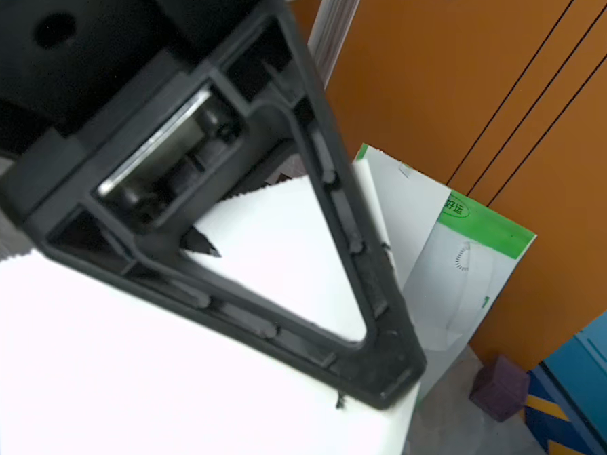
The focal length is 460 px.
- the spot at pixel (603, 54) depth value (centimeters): 48.2
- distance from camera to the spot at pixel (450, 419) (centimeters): 57.9
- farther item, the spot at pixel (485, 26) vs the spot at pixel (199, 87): spot at pixel (485, 26)
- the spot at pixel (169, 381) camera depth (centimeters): 10.8
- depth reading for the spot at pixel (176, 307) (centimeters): 9.5
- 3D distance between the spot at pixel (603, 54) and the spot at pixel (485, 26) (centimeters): 16.5
